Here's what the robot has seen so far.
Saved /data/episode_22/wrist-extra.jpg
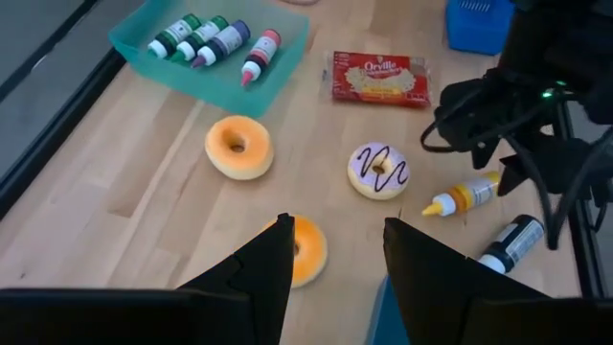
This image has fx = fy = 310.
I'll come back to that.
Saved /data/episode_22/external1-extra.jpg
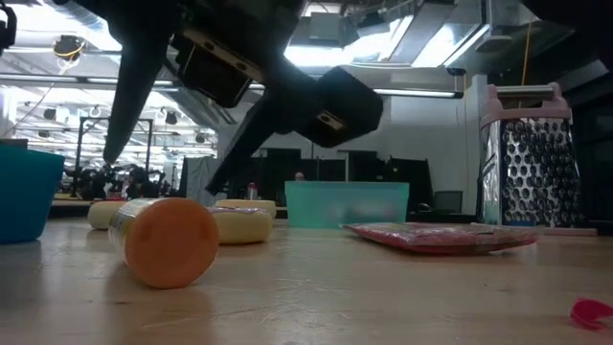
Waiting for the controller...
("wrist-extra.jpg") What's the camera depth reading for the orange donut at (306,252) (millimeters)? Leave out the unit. 356
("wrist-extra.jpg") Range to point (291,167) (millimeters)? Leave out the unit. 439
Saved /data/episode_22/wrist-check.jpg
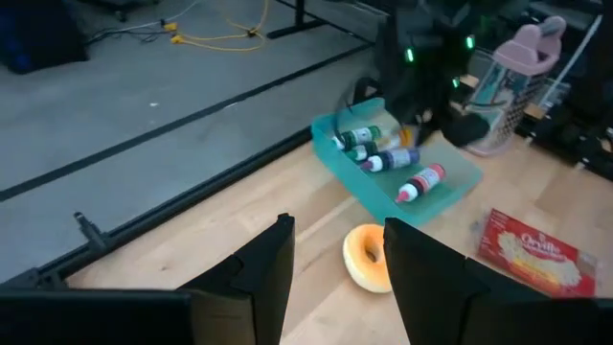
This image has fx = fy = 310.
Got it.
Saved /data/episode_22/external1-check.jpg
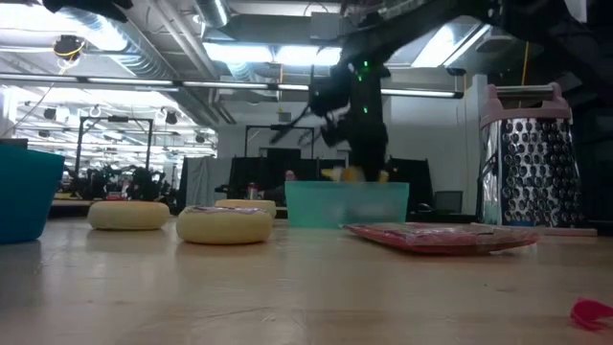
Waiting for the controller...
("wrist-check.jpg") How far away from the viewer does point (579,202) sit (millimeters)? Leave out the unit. 584
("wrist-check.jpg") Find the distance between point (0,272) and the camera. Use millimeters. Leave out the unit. 1234
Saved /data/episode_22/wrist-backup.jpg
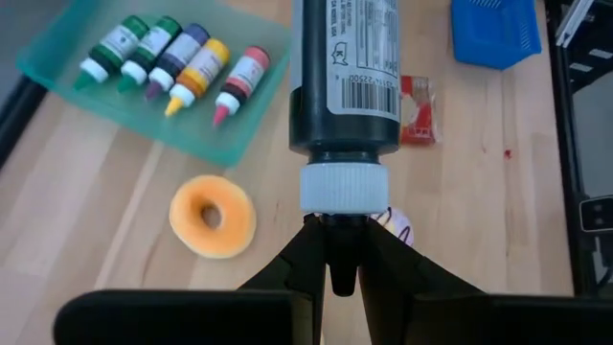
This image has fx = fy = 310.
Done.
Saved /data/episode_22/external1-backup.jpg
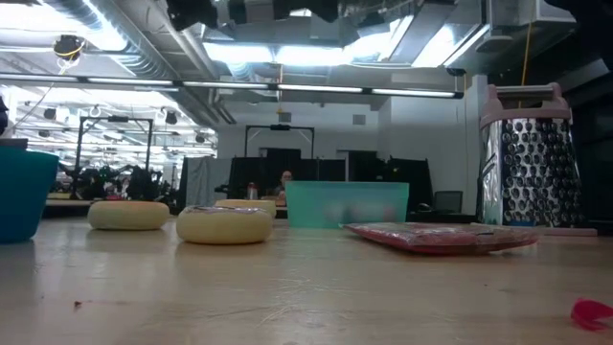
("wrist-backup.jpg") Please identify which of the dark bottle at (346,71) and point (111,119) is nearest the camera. dark bottle at (346,71)
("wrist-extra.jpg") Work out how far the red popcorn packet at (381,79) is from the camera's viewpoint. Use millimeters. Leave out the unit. 514
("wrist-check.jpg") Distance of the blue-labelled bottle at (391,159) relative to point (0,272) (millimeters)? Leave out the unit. 1598
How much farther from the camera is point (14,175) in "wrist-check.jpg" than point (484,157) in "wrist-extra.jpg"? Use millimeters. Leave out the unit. 1161
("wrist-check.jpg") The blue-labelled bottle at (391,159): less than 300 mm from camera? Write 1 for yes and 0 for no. 0
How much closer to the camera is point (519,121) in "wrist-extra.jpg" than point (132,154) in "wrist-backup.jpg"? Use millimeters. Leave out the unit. 89
